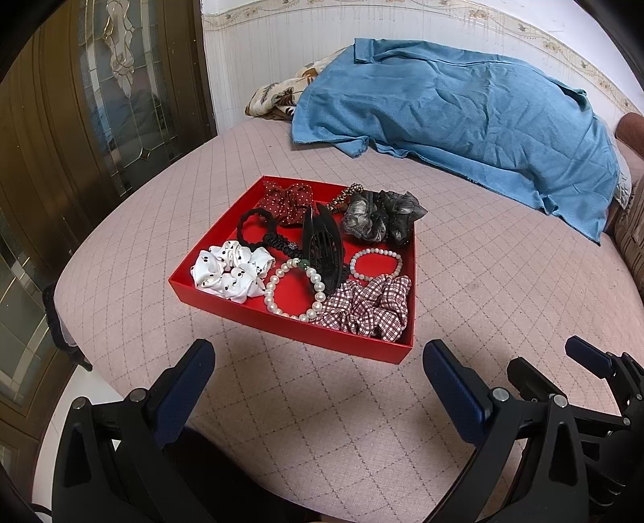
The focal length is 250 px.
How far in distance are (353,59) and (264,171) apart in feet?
1.822

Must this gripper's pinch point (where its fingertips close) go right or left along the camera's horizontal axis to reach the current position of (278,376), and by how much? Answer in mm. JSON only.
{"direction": "left", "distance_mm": 35}

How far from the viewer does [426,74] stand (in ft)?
1.565

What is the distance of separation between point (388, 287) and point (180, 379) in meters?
0.179

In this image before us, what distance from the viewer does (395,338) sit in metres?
0.190

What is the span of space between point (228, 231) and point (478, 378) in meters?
0.311

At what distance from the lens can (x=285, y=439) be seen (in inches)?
6.39

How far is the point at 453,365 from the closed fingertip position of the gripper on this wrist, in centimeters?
7.2

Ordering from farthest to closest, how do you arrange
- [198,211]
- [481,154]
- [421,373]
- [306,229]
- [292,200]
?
[481,154] → [198,211] → [292,200] → [306,229] → [421,373]

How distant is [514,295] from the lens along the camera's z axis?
25.7 centimetres

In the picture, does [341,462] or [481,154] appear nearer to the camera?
[341,462]

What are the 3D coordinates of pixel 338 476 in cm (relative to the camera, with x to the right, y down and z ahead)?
(1.4, 16.1, 14.3)

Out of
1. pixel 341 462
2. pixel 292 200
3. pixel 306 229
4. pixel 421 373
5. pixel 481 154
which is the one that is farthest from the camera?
pixel 481 154

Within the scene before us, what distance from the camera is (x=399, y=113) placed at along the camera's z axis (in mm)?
479

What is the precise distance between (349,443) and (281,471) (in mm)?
60

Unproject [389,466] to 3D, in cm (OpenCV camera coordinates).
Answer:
(5.4, 15.5, 14.4)

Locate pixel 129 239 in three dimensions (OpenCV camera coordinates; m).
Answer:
(-0.323, -0.051, 0.326)

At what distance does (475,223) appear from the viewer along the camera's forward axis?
356 millimetres

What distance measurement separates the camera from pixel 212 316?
23.1cm

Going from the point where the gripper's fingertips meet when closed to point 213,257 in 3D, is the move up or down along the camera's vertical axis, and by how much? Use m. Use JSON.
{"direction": "up", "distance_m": 0.047}

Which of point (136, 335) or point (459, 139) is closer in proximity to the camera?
point (136, 335)

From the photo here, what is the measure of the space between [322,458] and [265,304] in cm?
15.2

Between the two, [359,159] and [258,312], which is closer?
[258,312]

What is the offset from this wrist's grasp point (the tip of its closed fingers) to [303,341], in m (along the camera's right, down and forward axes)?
(-0.015, 0.030, 0.085)

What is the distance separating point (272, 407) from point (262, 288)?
0.379 ft

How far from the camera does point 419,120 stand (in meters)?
0.470

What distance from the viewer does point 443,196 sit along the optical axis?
41.1 cm
